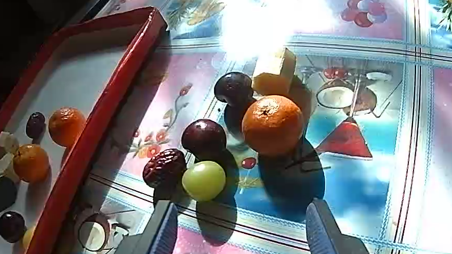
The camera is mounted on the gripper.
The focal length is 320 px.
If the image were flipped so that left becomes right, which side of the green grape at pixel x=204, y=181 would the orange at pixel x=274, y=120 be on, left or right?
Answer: Left.
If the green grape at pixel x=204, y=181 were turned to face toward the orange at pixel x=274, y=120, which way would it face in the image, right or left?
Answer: Right.
